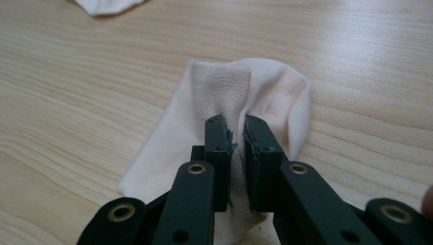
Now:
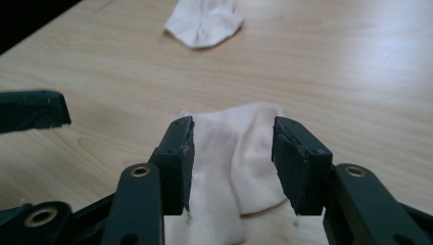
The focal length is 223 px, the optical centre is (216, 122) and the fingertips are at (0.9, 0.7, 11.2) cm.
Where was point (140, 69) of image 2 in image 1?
[23, 38]
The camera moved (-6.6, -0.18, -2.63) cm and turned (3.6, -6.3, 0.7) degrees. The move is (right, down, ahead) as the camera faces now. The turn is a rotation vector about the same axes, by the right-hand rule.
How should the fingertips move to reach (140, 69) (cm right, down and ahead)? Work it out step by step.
Match in image 1: (23, 38)
Lens distortion: small
Corrected for the turn = (23, 38) rotated by (-3.6, 6.3, -0.7) degrees = (65, 62)
Shift in x = 65 - 140 = -75 px
Pixels from centre = 65 - 216 = -151 px
Depth = (focal length * move right - pixels from centre * move ahead) / shift = (223 * (-6.6) - (-151) * (-2.63)) / (-75) = (-1471.8 - 397.13) / (-75) = -1868.93 / (-75) = 24.9 cm
Right of the camera = (x - centre x) * depth / focal length = (140 - 216) * 24.9 / 223 = -8.5 cm
Down from the camera = (y - centre y) * depth / focal length = (69 - 122) * 24.9 / 223 = -5.9 cm
Offset = (right, down, depth) - fingertips = (-8.5, -5.9, 24.9) - (0.9, 0.7, 11.2) = (-9.4, -6.6, 13.7) cm
If I closed now, would that point be between the fingertips? no
